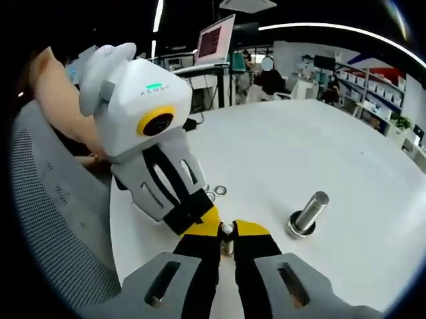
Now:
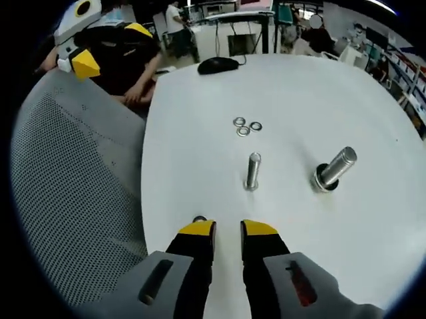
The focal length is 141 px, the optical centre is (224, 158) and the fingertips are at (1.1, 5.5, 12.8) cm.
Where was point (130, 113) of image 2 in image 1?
[94, 178]
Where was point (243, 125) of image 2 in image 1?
[208, 191]
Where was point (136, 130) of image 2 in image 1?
[101, 197]
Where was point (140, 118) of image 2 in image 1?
[104, 186]
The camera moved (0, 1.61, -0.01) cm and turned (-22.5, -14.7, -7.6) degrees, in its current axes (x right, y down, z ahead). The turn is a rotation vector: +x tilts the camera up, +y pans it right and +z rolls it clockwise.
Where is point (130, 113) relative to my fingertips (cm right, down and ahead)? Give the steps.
Match in image 1: (94, 178)
Lens distortion: too large to triangulate
Estimated depth: about 21.8 cm
Right of the camera: about -18.1 cm
Down from the camera: about -8.8 cm
From the fingertips = (right, down, depth) - fingertips = (-18.1, -8.8, 21.8) - (1.1, 5.5, 12.8) = (-19.2, -14.3, 9.0) cm
Would the fingertips close on that exact spot? no
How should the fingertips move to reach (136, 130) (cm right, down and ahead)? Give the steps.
Match in image 1: (101, 197)
Lens distortion: too large to triangulate
Estimated depth: about 22.6 cm
Right of the camera: about -16.6 cm
Down from the camera: about -5.3 cm
From the fingertips = (right, down, depth) - fingertips = (-16.6, -5.3, 22.6) - (1.1, 5.5, 12.8) = (-17.7, -10.8, 9.8) cm
Would the fingertips close on that exact spot? no
